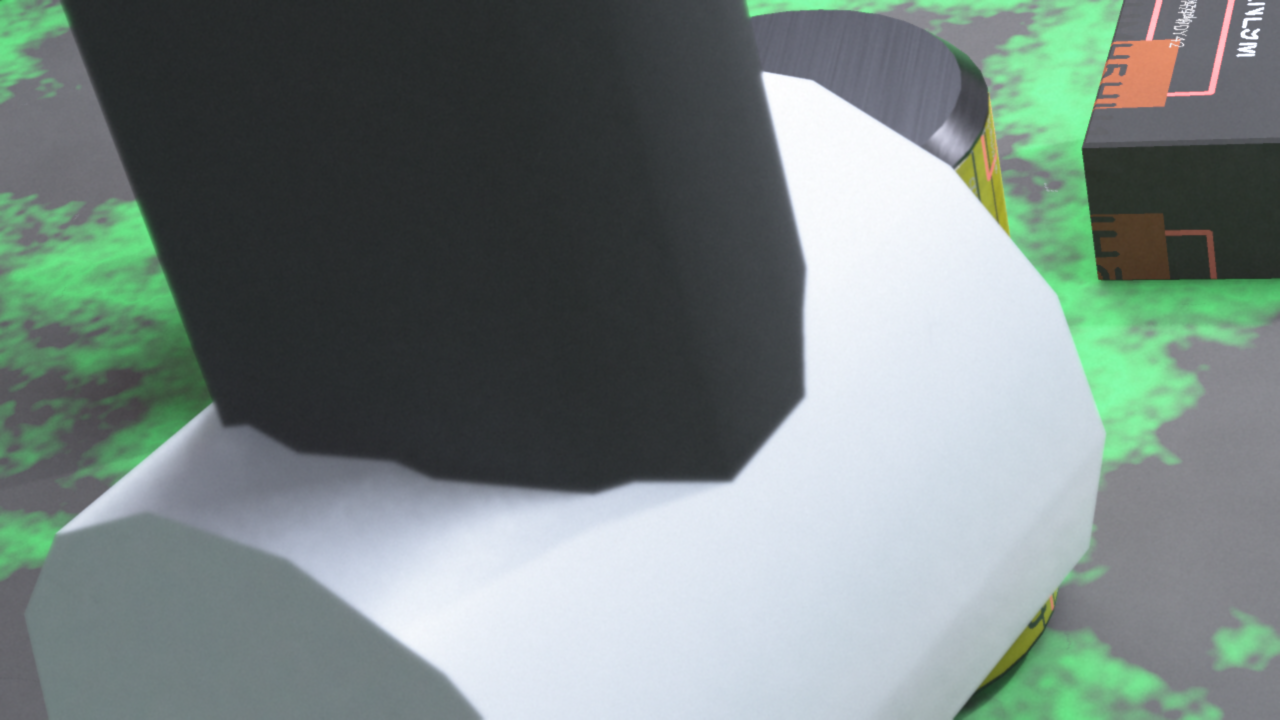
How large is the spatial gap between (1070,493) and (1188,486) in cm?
22.4

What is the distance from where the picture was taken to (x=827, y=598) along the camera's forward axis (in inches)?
10.57

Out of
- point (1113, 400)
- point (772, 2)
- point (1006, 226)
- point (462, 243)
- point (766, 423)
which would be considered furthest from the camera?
point (772, 2)

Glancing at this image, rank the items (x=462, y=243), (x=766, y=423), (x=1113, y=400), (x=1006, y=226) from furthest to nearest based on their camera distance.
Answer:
(x=1113, y=400)
(x=1006, y=226)
(x=766, y=423)
(x=462, y=243)

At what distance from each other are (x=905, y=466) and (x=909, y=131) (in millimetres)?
161

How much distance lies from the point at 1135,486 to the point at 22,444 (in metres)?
0.254

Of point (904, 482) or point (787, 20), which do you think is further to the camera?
point (787, 20)

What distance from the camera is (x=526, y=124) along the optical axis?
0.781 ft

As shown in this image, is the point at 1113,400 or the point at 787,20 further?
the point at 1113,400

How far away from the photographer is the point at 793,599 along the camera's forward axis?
0.265 m

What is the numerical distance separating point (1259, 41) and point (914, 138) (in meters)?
0.182

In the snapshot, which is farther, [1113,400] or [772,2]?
[772,2]

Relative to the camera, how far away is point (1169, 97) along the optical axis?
0.571 metres

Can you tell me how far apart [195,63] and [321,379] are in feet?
0.111

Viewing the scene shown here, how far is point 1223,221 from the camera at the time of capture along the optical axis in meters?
0.564

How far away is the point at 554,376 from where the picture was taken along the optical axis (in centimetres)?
25.0

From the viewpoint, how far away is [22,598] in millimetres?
565

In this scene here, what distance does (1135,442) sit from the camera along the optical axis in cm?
53.3

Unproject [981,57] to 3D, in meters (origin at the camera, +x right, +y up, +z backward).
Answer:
(0.085, 0.075, -0.673)

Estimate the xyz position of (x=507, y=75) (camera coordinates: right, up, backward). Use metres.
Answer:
(-0.012, 0.025, -0.235)

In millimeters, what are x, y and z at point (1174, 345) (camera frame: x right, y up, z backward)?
(110, 3, -557)

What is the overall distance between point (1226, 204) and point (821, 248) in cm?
29.6

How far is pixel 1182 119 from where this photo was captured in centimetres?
56.3
